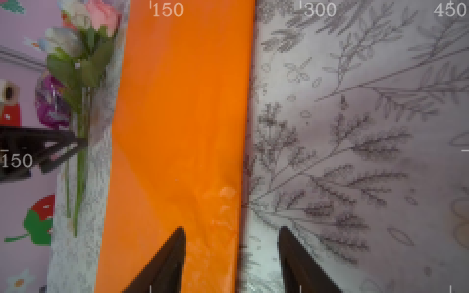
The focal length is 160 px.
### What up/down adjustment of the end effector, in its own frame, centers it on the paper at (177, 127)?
Up 0.7 in.

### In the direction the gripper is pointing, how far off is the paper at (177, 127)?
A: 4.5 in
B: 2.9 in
A

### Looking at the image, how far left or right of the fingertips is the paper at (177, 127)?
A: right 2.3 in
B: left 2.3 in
B

